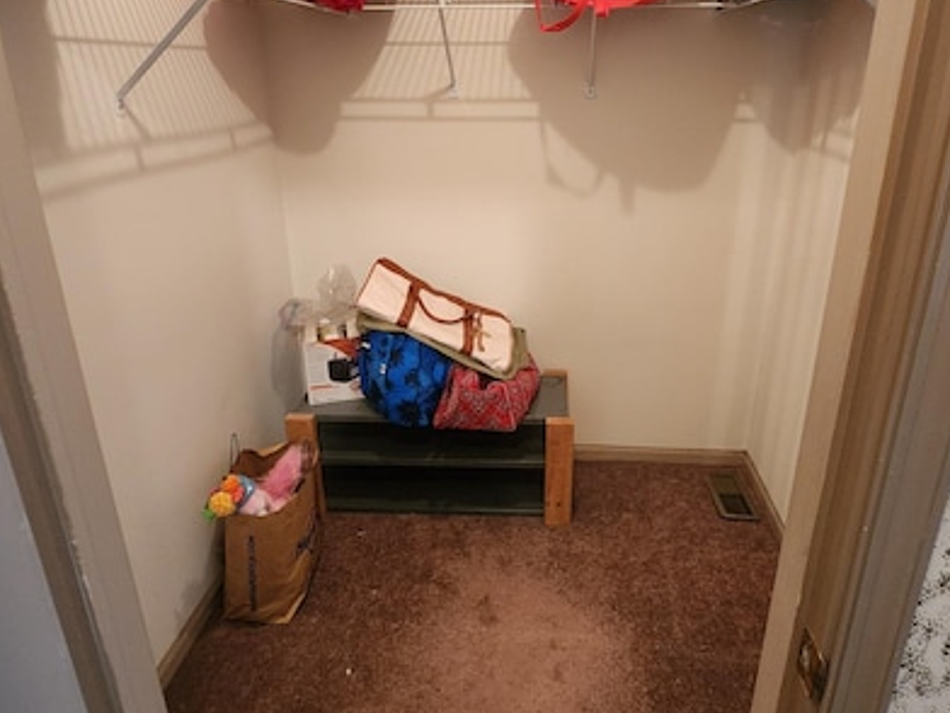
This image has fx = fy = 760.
<question>Need depth of the white shelf support rod at pixel 168,40 from the camera. A rough figure will do.</question>
<answer>about 5 feet</answer>
